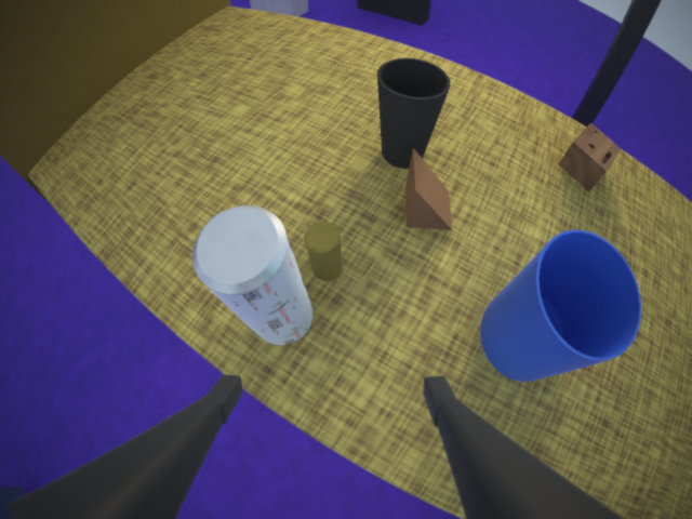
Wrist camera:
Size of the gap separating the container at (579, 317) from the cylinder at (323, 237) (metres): 0.131 m
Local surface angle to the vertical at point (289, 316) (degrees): 0 deg
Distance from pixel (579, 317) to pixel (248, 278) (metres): 0.267 m
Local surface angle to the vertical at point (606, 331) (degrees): 1 deg
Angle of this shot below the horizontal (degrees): 65 deg
